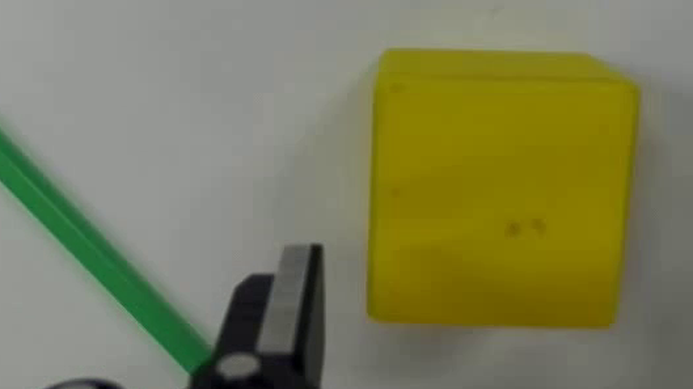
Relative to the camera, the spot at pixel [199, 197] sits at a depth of 23 centimetres.
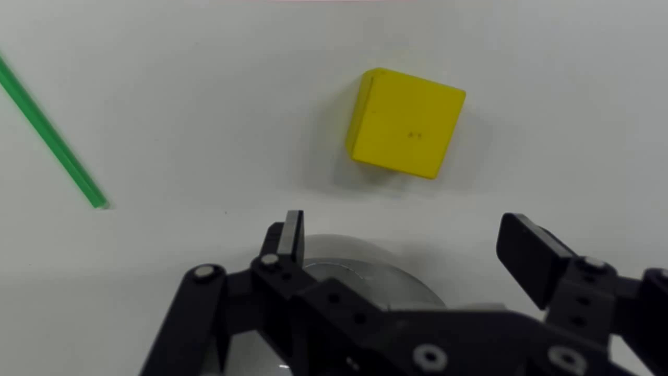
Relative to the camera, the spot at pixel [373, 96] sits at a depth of 18 centimetres.
